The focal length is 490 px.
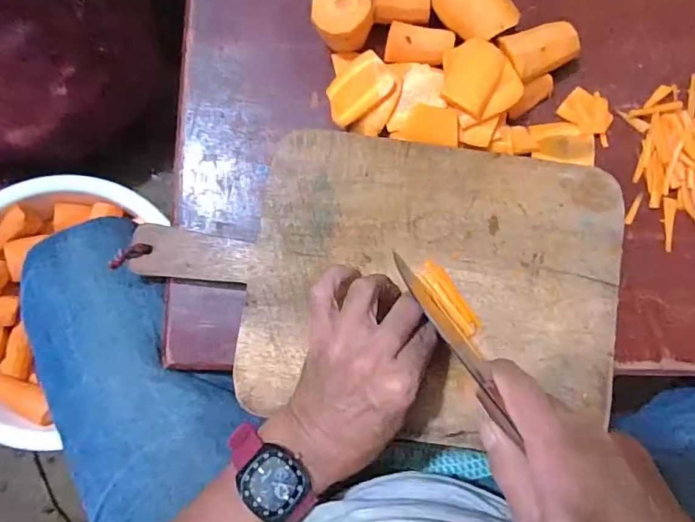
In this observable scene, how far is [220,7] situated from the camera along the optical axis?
1.433 ft

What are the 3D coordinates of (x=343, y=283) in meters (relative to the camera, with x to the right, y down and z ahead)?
(-0.002, 0.015, 0.361)

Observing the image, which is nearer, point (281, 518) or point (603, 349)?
point (281, 518)

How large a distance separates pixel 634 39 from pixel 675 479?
0.396m

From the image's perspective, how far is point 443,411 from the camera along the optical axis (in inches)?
15.10

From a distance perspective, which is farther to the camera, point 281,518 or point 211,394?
point 211,394

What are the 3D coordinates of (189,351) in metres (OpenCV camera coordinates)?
(-0.130, 0.074, 0.421)

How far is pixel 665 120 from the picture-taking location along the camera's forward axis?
41.1 cm

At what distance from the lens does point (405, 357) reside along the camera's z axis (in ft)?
1.055

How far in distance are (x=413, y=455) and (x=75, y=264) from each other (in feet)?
1.158

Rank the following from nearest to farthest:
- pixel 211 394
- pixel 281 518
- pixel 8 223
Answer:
pixel 281 518 → pixel 211 394 → pixel 8 223

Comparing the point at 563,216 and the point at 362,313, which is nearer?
the point at 362,313

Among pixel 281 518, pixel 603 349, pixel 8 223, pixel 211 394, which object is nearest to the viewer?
pixel 281 518

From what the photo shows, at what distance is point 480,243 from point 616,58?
0.228 meters

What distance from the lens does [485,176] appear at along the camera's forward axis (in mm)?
397

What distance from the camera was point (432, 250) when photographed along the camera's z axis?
1.295 ft

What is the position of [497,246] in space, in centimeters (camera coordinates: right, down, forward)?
(12.3, -1.2, 39.2)

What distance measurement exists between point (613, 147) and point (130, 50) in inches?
23.51

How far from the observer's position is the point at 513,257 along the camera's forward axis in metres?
0.391

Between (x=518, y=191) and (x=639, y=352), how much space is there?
0.173 metres

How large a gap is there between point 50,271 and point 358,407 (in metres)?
0.292

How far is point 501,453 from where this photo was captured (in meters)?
0.287

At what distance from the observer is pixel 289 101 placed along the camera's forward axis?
0.434 meters
